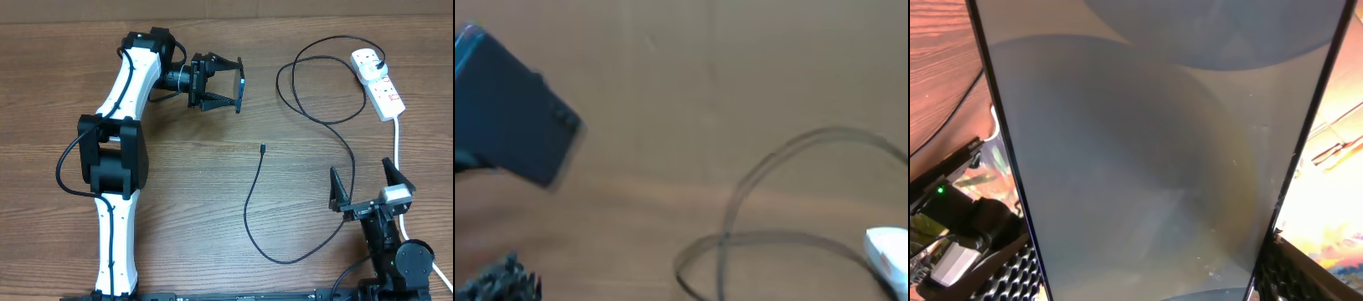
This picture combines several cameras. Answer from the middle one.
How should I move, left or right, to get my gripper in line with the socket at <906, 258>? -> right
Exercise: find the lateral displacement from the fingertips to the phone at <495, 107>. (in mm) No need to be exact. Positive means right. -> -191
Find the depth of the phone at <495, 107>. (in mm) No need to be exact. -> 311
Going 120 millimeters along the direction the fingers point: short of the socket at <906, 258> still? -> yes
